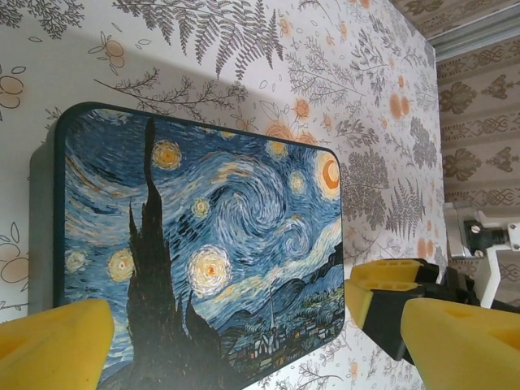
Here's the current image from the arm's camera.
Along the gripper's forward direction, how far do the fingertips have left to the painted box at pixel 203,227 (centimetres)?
5.3 cm
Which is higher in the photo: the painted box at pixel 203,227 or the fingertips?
the painted box at pixel 203,227
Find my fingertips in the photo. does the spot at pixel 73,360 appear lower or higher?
lower
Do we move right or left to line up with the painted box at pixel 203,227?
left
